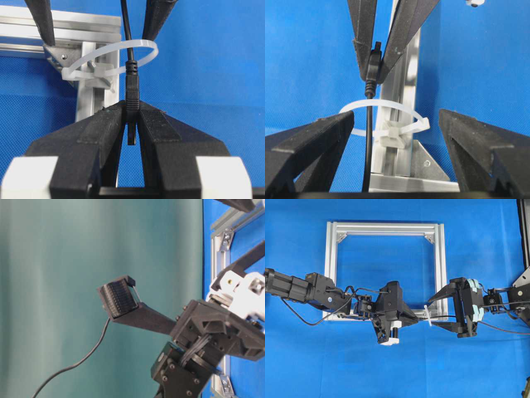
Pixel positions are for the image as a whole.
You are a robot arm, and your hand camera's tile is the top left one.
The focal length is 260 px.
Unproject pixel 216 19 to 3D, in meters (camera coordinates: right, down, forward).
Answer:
(0.092, -0.081, 0.273)

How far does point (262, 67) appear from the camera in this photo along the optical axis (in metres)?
0.255

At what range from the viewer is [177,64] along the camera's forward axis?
0.790 ft

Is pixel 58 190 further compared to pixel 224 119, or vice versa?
pixel 224 119

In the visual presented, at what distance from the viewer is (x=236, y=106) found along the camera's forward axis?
231 millimetres

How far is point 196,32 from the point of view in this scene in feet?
0.859

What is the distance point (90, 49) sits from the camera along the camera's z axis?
0.202 meters

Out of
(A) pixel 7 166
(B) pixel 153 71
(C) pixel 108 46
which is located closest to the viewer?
(C) pixel 108 46

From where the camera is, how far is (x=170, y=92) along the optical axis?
22.7 centimetres

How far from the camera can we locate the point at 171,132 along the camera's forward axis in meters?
0.089

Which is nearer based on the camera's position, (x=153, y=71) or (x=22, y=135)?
(x=22, y=135)

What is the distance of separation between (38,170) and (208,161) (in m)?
0.044

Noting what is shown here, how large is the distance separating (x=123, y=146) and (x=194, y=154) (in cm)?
13.2

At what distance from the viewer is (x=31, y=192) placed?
6.1 centimetres

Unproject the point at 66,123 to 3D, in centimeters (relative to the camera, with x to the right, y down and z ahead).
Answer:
(-4.6, 2.0, 20.1)

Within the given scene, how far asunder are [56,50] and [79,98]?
4.5 cm

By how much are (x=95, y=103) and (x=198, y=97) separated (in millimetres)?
93
